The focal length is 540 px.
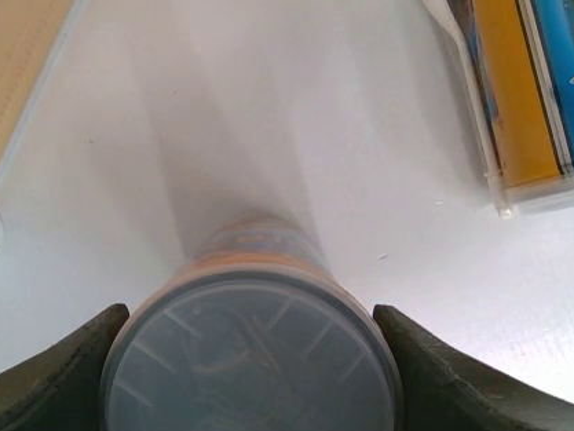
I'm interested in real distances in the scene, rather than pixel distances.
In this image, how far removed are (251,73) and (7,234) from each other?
153 millimetres

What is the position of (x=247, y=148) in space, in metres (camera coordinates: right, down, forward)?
(-0.020, -0.032, 0.261)

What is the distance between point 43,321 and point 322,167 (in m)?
0.166

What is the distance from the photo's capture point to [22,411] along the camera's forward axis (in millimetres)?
73

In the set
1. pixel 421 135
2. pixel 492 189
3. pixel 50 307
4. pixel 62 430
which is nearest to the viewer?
pixel 62 430

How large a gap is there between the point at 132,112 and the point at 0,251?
10.3 centimetres

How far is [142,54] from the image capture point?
270 millimetres

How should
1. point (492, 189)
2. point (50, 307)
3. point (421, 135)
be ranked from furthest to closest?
1. point (50, 307)
2. point (421, 135)
3. point (492, 189)

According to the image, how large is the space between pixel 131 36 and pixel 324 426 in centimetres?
23.0

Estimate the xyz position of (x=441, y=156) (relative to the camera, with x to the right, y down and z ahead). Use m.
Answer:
(0.070, -0.027, 0.250)

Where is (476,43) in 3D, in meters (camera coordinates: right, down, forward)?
(0.074, -0.067, 0.217)

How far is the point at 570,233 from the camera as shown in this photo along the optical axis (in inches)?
9.53

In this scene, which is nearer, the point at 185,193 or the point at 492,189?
the point at 492,189

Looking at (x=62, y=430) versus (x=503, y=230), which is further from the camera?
(x=503, y=230)

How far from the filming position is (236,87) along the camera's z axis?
0.263 meters

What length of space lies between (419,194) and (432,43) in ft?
0.226

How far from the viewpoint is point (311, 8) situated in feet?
0.852

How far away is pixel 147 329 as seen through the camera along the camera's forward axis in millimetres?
101

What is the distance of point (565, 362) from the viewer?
0.240m

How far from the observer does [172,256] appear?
264mm

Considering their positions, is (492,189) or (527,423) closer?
(527,423)

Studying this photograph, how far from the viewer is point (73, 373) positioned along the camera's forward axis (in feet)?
0.296

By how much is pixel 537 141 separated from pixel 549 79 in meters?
0.021
